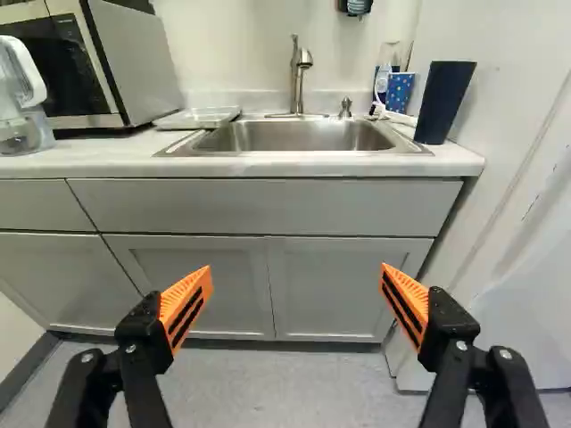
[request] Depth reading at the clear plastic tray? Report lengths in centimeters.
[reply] 76.8 cm.
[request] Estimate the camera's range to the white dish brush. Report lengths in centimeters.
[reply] 75.1 cm.
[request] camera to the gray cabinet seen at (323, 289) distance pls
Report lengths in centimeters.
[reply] 68.9 cm.
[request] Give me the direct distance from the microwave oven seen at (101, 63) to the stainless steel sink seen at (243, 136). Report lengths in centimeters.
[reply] 43.9 cm.
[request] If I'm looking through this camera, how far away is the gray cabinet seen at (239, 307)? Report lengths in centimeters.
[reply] 75.9 cm.
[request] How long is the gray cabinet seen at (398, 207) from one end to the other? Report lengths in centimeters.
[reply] 89.7 cm.
